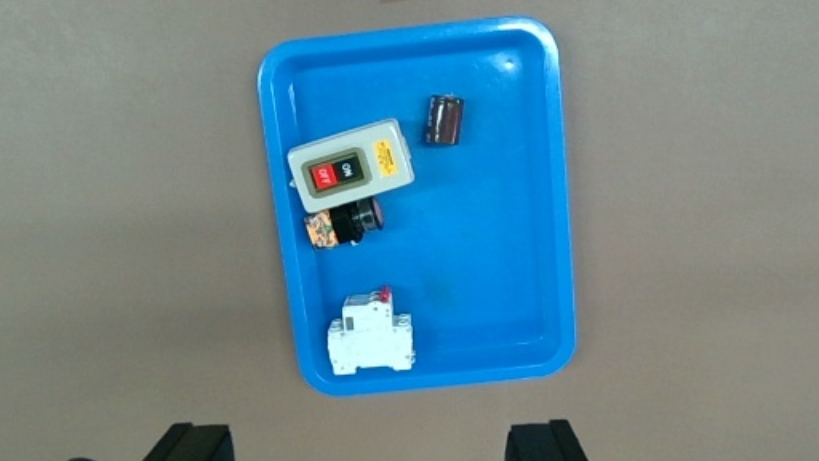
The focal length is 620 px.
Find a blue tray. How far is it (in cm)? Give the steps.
Pixel: (474, 245)
Edges: (403, 29), (441, 384)
Apparent size = sqrt((441 - 403)^2 + (384 - 29)^2) = 357 px
Physical size ≈ 32.7 cm
Depth = focal length * physical size / apparent size = 620 * 32.7 / 357 = 56.8 cm
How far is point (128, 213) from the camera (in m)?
0.59
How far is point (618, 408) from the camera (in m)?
0.63
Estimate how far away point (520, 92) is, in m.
0.57
